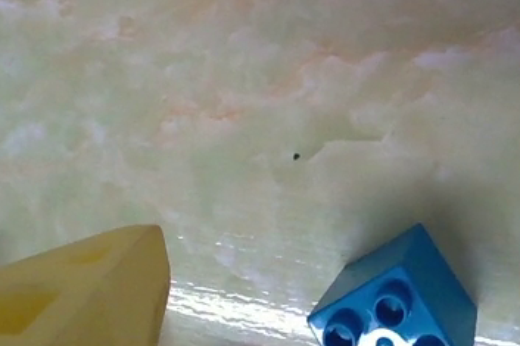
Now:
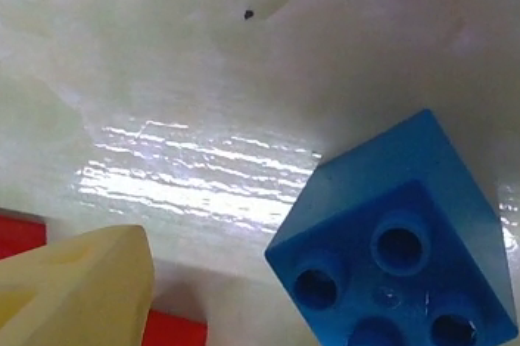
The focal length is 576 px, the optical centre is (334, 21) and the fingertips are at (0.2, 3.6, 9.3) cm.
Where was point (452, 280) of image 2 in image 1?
[427, 337]
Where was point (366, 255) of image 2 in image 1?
[371, 319]
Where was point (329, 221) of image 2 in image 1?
[347, 295]
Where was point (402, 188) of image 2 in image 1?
[396, 271]
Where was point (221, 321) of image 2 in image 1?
out of view
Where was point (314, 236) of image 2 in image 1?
[338, 306]
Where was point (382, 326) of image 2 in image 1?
out of view
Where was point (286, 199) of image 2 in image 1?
[322, 290]
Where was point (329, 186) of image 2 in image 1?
[349, 275]
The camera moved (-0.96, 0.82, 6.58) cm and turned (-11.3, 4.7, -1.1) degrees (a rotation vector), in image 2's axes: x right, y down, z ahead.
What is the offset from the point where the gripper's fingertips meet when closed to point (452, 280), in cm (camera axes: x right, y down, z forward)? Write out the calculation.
Match in image 1: (427, 337)
Lens distortion: small
Without the rotation = (427, 337) rotated by (11.3, -4.7, 1.1) degrees = (369, 201)
Parallax in x = 369 − 452 = -83 px
Pixels from centre = 369 − 334 = 35 px
Depth = (focal length × move right − pixels from centre × move ahead) ÷ parallax = (576 × (-0.96) − 35 × 6.58) ÷ (-83) = (-552.96 − 230.3) ÷ (-83) = -783.26 ÷ (-83) = 9.4 cm
Right of the camera = (x − centre x) × depth ÷ focal length = (452 − 334) × 9.4 ÷ 576 = 1.9 cm
Down from the camera = (y − centre y) × depth ÷ focal length = (280 − 21) × 9.4 ÷ 576 = 4.2 cm
From the fingertips = (right, down, depth) − fingertips = (1.9, 4.2, 9.4) − (0.2, 3.6, 9.3) = (1.7, 0.6, 0.1) cm
Between the fingers? yes
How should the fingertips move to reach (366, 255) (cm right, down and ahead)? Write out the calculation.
Match in image 1: (371, 319)
Lens distortion: small
Without the rotation = (371, 319) rotated by (11.3, -4.7, 1.1) degrees = (318, 187)
Parallax in y = 187 − 255 = -68 px
Pixels from centre = 187 − 21 = 166 px
Depth = (focal length × move down − pixels from centre × move ahead) ÷ parallax = (576 × 0.82 − 166 × 6.58) ÷ (-68) = (472.32 − 1092.28) ÷ (-68) = -619.96 ÷ (-68) = 9.1 cm
Right of the camera = (x − centre x) × depth ÷ focal length = (366 − 334) × 9.1 ÷ 576 = 0.5 cm
Down from the camera = (y − centre y) × depth ÷ focal length = (255 − 21) × 9.1 ÷ 576 = 3.7 cm
From the fingertips = (right, down, depth) − fingertips = (0.5, 3.7, 9.1) − (0.2, 3.6, 9.3) = (0.3, 0.1, -0.2) cm
Between the fingers? yes
